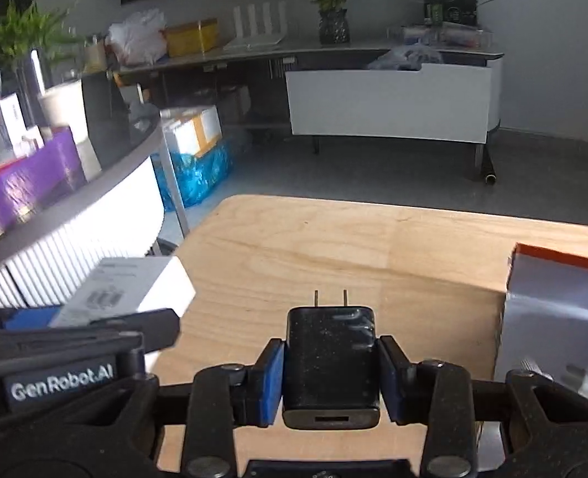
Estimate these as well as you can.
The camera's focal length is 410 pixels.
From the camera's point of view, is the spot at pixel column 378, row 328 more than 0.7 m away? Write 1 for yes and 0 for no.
0
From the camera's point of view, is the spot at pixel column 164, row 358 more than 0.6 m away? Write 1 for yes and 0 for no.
0
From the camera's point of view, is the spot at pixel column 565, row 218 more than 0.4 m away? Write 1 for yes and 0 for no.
1
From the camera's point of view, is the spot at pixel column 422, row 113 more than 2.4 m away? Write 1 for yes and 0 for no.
0
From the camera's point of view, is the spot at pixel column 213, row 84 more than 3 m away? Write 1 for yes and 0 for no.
0
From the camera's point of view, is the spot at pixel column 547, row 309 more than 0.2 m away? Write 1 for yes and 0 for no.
1
